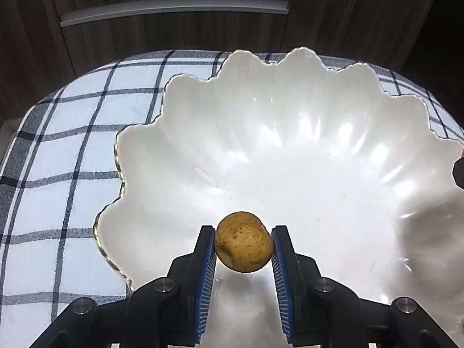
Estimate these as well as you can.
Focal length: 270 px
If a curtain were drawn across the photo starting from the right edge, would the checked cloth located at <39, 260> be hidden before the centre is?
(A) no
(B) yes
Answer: (A) no
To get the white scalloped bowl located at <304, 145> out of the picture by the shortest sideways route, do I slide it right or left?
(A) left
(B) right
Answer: (B) right
